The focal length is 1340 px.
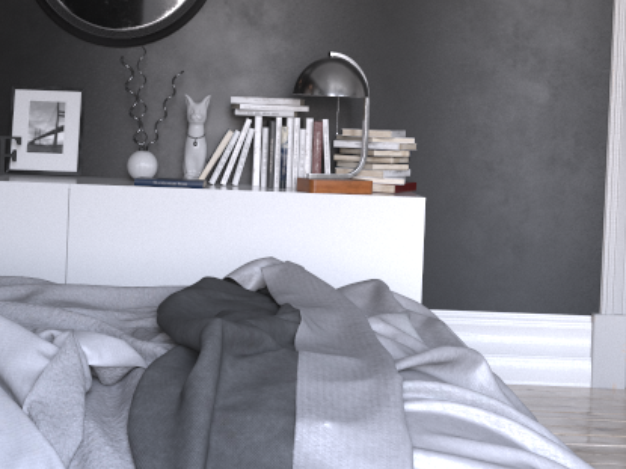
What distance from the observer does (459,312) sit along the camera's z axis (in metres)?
6.31

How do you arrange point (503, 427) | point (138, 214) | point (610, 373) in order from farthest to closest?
point (610, 373) → point (138, 214) → point (503, 427)

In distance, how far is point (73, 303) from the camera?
3473mm

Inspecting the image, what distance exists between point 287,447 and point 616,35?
4300 mm

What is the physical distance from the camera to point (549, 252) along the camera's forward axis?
20.7ft

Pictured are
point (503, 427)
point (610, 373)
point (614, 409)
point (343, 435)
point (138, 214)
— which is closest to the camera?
point (343, 435)

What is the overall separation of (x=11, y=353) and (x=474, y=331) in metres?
3.98

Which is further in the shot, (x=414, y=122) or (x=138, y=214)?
(x=414, y=122)

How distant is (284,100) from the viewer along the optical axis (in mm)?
5813

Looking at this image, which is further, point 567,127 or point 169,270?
point 567,127

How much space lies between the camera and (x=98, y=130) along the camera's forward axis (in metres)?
6.09

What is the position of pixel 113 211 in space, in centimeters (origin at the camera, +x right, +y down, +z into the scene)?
(-82, -9, 548)

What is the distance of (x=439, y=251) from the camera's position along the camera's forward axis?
6.28 m

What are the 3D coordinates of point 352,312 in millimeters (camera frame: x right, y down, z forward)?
(97, 197, 3440)

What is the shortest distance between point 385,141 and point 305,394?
3.40m

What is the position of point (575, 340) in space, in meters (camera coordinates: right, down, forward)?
(1.20, 0.48, 6.35)

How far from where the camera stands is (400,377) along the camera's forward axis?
8.73 feet

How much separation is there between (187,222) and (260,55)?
1024 millimetres

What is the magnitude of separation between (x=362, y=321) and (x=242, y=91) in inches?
116

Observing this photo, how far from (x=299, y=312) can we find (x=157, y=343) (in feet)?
1.47

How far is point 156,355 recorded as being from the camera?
2873 millimetres

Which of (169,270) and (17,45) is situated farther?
(17,45)

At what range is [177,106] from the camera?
20.1 feet
